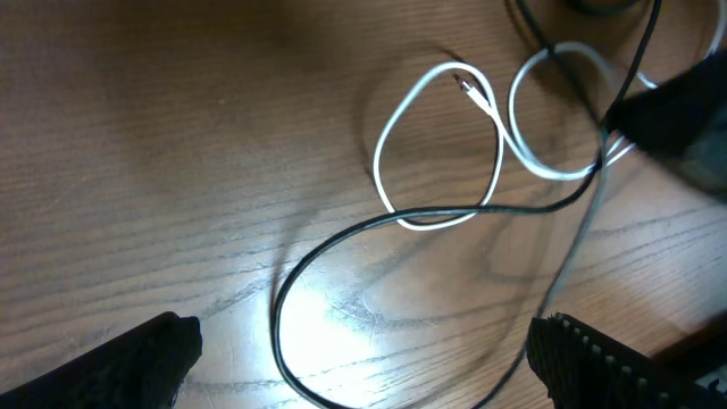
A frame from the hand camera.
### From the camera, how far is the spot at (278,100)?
20.0 cm

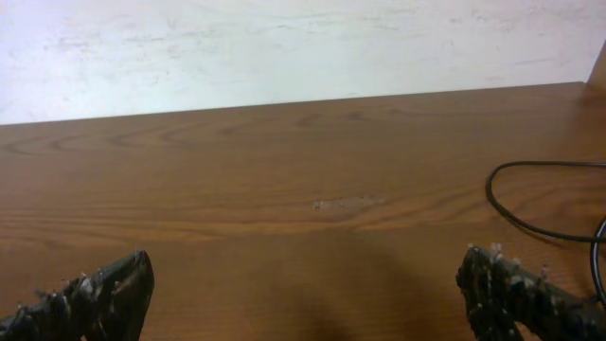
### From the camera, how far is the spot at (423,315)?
24.8 cm

